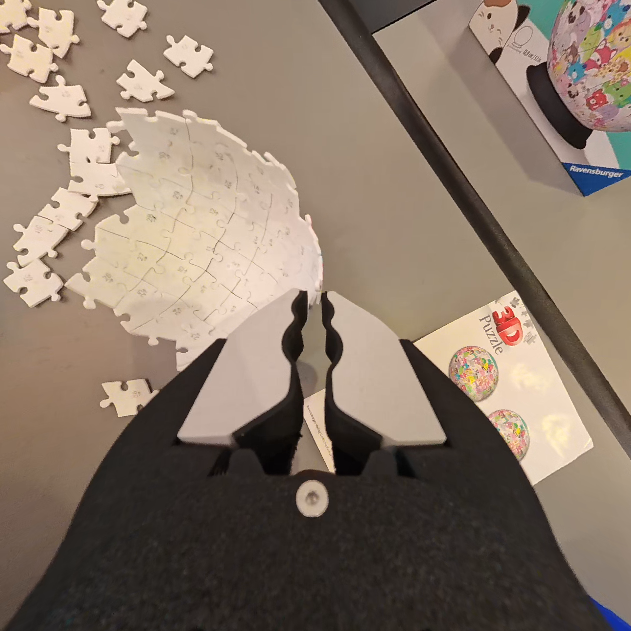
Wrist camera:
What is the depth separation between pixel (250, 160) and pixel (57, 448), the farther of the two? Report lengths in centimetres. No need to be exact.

5

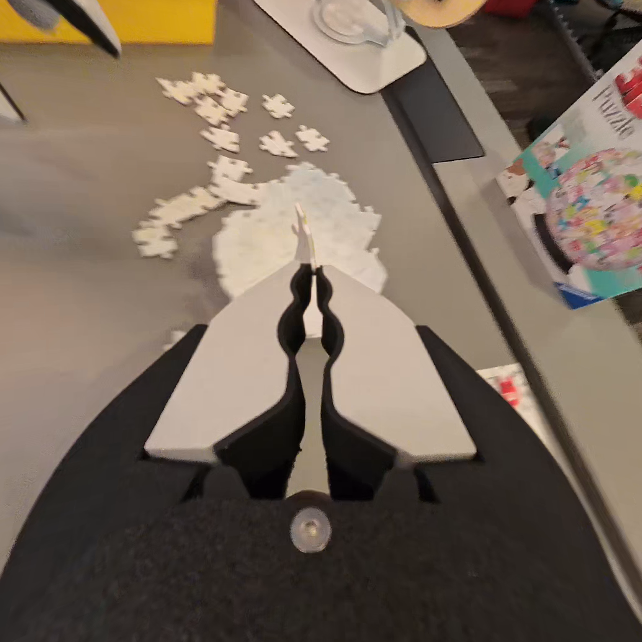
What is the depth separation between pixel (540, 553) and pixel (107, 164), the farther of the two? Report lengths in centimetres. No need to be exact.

25

